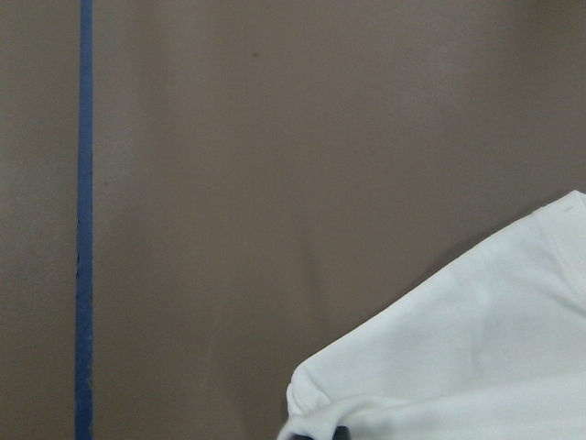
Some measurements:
1. What is the depth value of the surface at column 27, row 272?
Options: 25.8cm | 37.5cm
25.8cm
2. which one closer to camera, the surface at column 72, row 177 or the surface at column 346, row 357?
Options: the surface at column 346, row 357 | the surface at column 72, row 177
the surface at column 346, row 357
3. Along the viewing direction, how far away is the surface at column 180, row 311?
Options: 11.9cm | 48.8cm | 98.9cm | 24.0cm
24.0cm
